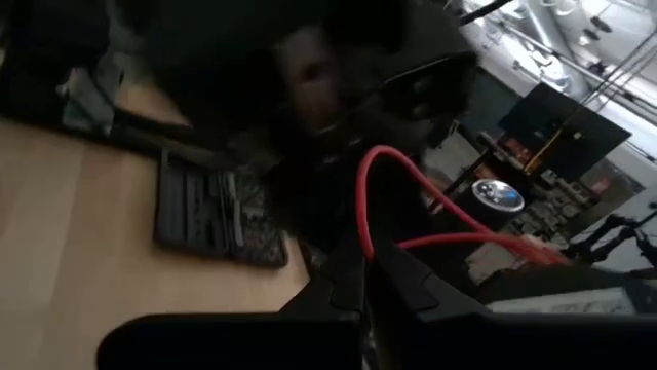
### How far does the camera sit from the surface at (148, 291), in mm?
It's roughly 332 mm from the lens.

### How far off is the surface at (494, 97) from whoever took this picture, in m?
Estimated at 4.782 m.

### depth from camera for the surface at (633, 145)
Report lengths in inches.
Roughly 145.8 in from the viewpoint.

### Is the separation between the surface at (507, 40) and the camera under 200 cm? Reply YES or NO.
NO

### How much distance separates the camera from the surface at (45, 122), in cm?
38.4 cm.

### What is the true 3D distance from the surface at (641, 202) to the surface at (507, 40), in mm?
Roughly 2661 mm.

